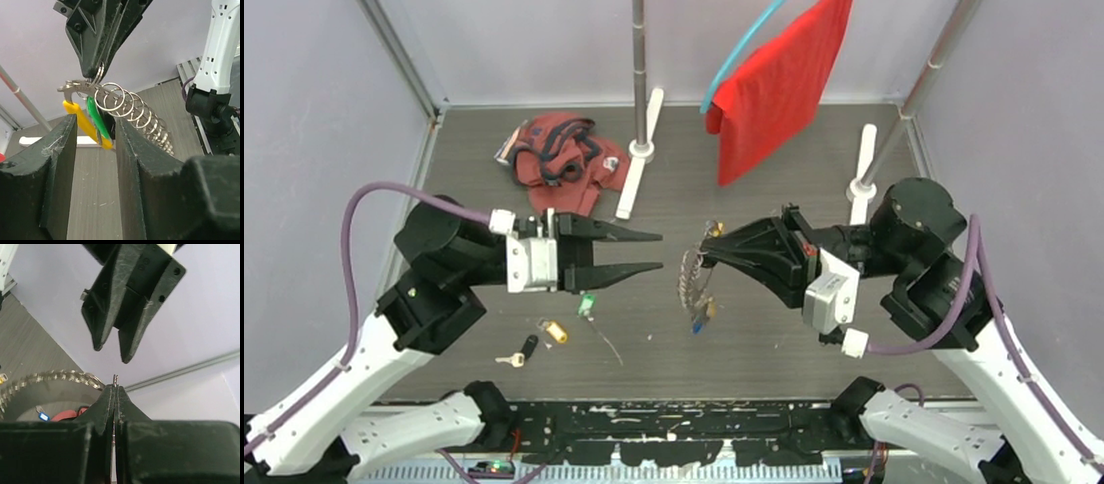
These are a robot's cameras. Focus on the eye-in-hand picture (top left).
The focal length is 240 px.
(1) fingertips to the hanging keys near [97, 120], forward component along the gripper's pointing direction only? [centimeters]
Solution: 2.1 centimeters
